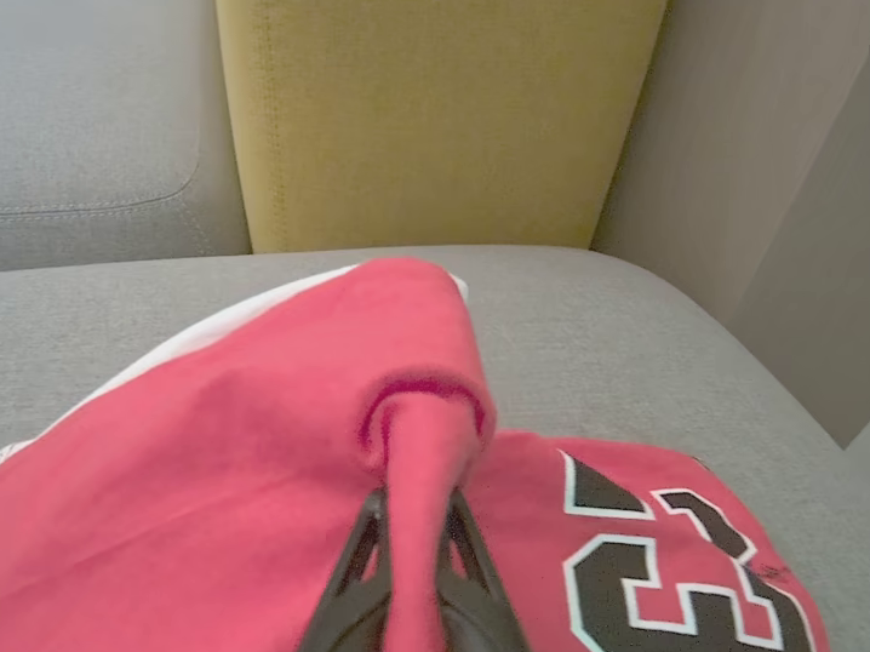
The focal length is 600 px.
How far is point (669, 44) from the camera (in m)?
0.420
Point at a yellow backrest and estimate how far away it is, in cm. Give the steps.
Position in the image: (428, 102)
Endpoints: (229, 110), (636, 110)
Span in the image = 636 - 229 = 407 px
Actual span ≈ 30.9 cm
Distance = focal length * actual span / span in the image = 600 * 30.9 / 407 = 45.6 cm
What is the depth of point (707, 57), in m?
0.389
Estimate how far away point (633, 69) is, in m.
0.439
